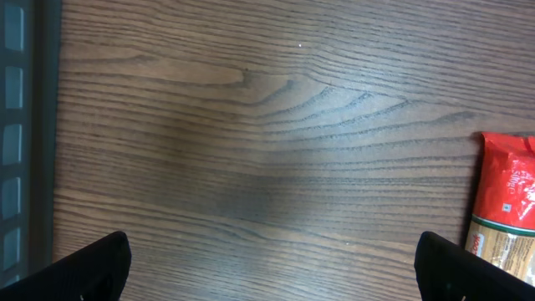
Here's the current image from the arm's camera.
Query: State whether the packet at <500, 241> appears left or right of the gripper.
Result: right
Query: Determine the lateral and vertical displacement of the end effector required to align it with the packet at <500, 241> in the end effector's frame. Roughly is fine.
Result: right 17 cm and down 8 cm
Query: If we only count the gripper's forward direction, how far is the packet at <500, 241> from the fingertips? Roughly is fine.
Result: about 8 cm
